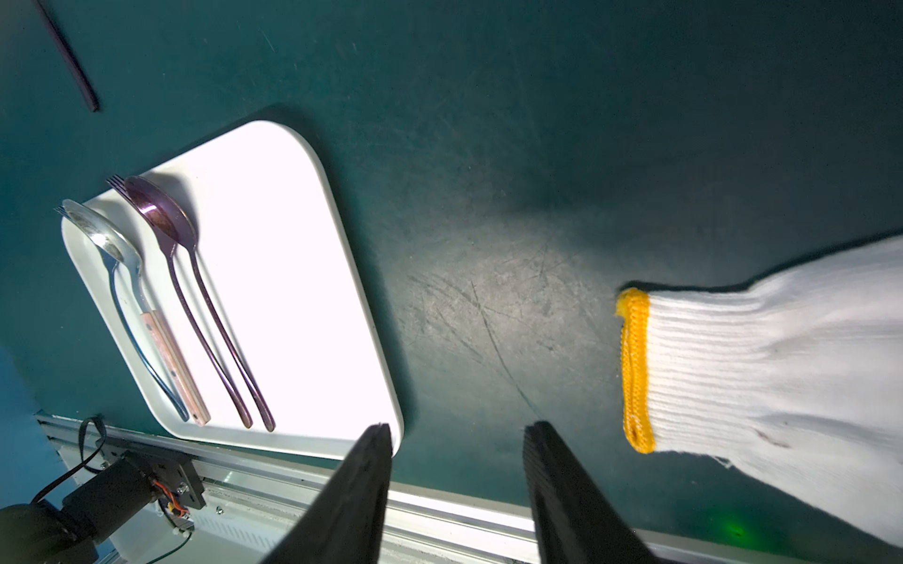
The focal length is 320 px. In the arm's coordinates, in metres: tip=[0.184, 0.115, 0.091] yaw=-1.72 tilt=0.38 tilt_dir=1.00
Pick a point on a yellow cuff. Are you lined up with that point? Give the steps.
Yellow cuff: pixel (631, 308)
Where the gripper would land: (514, 327)
Gap right in the image ≈ 0.052 m
Gap up in the image ≈ 0.021 m
Image right, in the arm's axes = (cos(yaw), sin(yaw)) = (cos(-1.72), sin(-1.72)) = (-0.149, -0.989)
Image up, in the arm's axes = (-sin(yaw), cos(yaw)) = (0.989, -0.149)
Move = gap right · image right + gap up · image up = 0.052 · (-0.149, -0.989) + 0.021 · (0.989, -0.149) = (0.013, -0.055) m
Target = tip + move = (0.184, 0.115) + (0.013, -0.055) = (0.197, 0.060) m
Distance to move = √(0.013² + (-0.055)²) = 0.057 m
Lined up (within 0.02 m)? 0.057 ≥ 0.02, so no
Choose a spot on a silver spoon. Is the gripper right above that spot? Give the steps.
Silver spoon: pixel (117, 251)
Where the gripper would land: (514, 327)
Gap right in the image ≈ -0.329 m
Gap up in the image ≈ 0.014 m
Image right, in the arm's axes = (cos(yaw), sin(yaw)) = (cos(-1.72), sin(-1.72)) = (-0.149, -0.989)
Image up, in the arm's axes = (-sin(yaw), cos(yaw)) = (0.989, -0.149)
Move = gap right · image right + gap up · image up = -0.329 · (-0.149, -0.989) + 0.014 · (0.989, -0.149) = (0.063, 0.323) m
Target = tip + move = (0.184, 0.115) + (0.063, 0.323) = (0.247, 0.438) m
Distance to move = √(0.063² + 0.323²) = 0.329 m
Lined up (within 0.02 m)? 0.329 ≥ 0.02, so no
